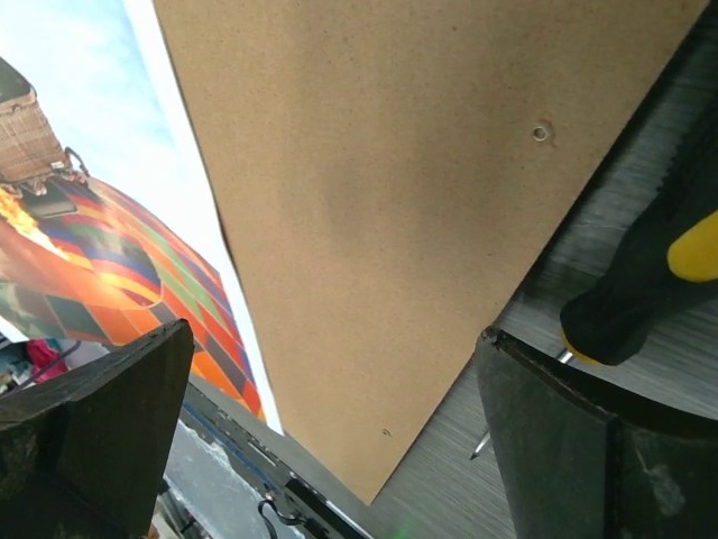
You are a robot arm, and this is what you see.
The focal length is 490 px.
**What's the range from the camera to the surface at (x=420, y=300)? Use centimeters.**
16.5 centimeters.

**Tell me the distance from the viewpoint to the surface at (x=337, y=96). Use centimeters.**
13.4 centimeters.

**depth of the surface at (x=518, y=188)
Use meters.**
0.117 meters.

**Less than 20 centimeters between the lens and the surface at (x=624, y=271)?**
Yep.

